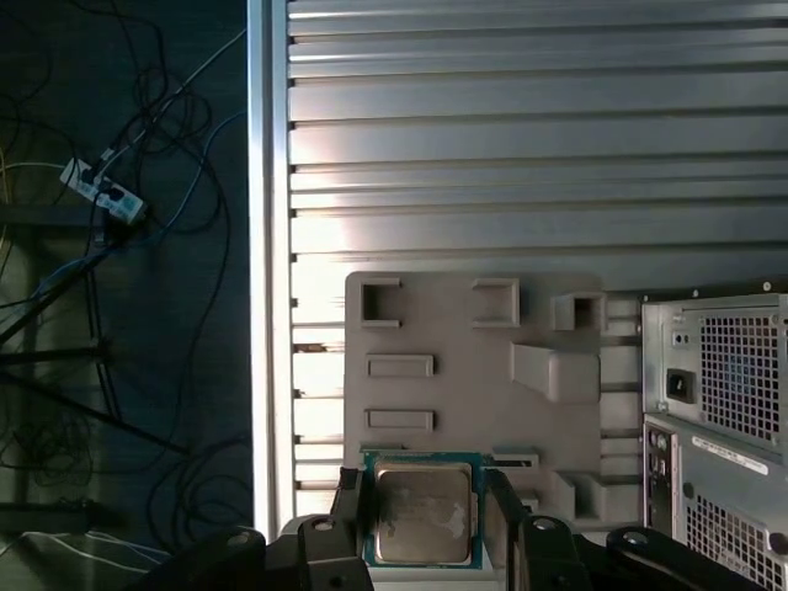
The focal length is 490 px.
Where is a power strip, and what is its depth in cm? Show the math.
Pixel: (124, 206)
Edges: (65, 167), (141, 217)
Span in the image = sqrt((141 - 65)**2 + (217 - 167)**2) = 91 px
True span ~ 24.7 cm
Depth = focal length * true span / span in the image = 490 * 24.7 / 91 = 133.0 cm
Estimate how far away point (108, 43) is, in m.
1.300
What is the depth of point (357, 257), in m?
0.430
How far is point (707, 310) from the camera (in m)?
0.341
